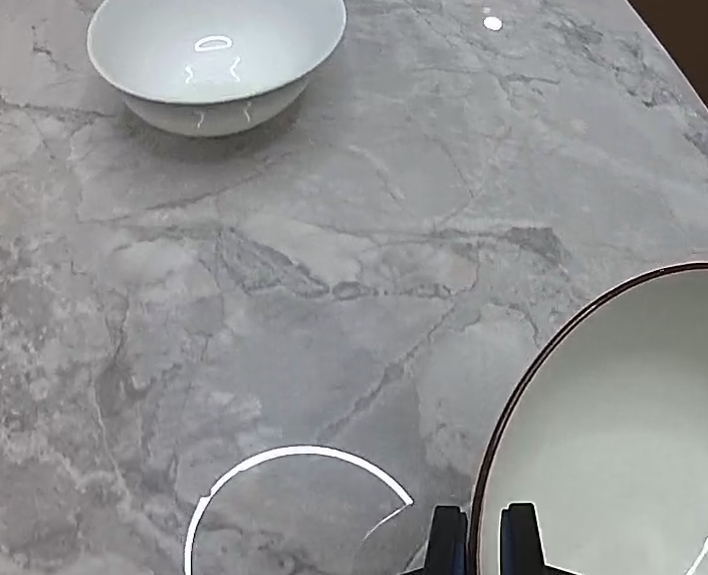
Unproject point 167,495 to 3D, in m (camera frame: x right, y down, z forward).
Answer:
(-0.073, 0.075, 0.218)

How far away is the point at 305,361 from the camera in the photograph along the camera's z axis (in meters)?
0.25

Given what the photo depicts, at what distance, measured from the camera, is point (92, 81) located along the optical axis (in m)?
0.32

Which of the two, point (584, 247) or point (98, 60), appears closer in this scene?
point (98, 60)

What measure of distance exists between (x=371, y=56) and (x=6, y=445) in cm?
27.3

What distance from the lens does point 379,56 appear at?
1.137ft

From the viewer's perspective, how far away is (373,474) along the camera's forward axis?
23.0cm

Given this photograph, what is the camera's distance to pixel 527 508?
104 mm

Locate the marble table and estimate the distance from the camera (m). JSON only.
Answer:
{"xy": [0, 325], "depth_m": 0.244}

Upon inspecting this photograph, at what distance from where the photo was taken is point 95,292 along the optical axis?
0.839ft

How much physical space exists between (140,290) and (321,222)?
0.285ft

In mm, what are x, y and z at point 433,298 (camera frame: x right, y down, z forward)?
(35, 5, 271)

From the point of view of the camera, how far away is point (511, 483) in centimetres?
13.3

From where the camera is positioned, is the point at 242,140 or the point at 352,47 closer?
the point at 242,140

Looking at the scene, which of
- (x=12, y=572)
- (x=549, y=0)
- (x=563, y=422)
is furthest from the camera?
(x=549, y=0)

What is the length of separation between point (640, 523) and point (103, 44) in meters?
0.28

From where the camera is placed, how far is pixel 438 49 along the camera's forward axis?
0.36 meters

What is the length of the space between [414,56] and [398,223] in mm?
124
